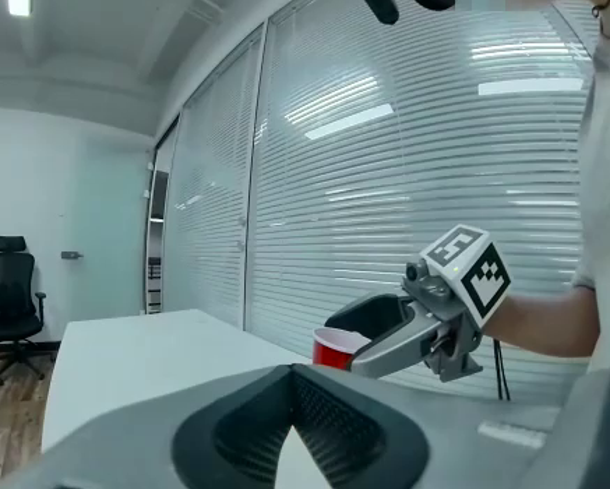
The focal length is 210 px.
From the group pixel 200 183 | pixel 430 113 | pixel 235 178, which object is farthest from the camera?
pixel 200 183

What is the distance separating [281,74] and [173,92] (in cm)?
194.9

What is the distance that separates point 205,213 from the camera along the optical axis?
1007 millimetres

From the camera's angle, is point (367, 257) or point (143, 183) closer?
point (367, 257)

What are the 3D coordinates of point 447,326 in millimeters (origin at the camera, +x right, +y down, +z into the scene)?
(122, 67, 153)

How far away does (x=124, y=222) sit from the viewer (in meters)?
1.824

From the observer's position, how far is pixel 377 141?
52.2 cm

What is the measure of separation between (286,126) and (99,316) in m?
2.534

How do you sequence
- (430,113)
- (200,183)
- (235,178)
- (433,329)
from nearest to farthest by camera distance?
(433,329) → (430,113) → (235,178) → (200,183)

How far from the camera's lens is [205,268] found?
96.6cm

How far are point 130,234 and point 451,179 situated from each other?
265.7 centimetres

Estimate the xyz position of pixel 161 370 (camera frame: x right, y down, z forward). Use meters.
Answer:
(-0.364, 0.318, 0.405)

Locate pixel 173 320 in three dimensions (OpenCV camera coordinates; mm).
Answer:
(-575, 328, 780)

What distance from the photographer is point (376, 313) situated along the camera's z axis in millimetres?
239

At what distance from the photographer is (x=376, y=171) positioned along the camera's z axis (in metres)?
0.520

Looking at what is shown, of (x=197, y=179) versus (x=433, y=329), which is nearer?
(x=433, y=329)

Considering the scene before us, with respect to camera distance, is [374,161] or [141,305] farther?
[141,305]

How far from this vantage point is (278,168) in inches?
28.48

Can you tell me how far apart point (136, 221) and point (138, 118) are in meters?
1.285

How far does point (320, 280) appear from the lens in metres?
0.589

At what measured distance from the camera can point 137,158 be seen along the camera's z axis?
1916 mm

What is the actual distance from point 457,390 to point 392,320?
1.125 feet

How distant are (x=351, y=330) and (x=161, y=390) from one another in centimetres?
43.7
